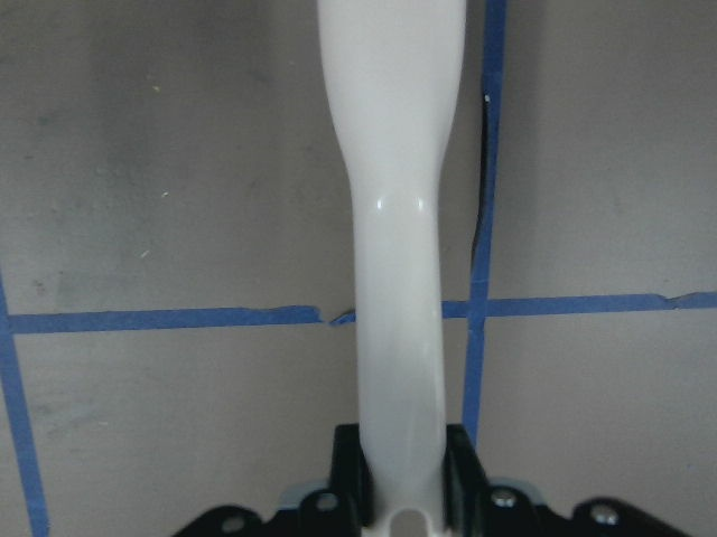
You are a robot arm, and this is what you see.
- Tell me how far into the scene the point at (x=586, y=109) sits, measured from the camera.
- Somewhere near 10.0 in.
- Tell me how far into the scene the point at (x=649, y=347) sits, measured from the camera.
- Somewhere near 11.6 in.
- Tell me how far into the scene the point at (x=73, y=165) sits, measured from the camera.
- Somewhere near 9.2 in.
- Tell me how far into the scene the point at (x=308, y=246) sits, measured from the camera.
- Somewhere near 10.1 in.
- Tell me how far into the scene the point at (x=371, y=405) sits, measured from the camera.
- Somewhere near 5.4 in.
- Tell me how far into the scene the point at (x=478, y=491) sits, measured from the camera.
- Somewhere near 4.7 in.
